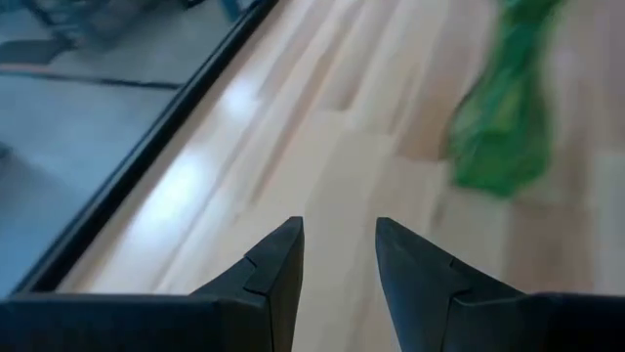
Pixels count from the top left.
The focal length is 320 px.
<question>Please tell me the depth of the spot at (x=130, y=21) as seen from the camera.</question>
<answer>approximately 11.2 feet</answer>
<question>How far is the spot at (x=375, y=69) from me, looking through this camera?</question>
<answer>approximately 1.1 feet</answer>
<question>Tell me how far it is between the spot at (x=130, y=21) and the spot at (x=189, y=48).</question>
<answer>approximately 4.5 feet</answer>
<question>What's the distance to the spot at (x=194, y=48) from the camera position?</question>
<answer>approximately 8.5 feet</answer>
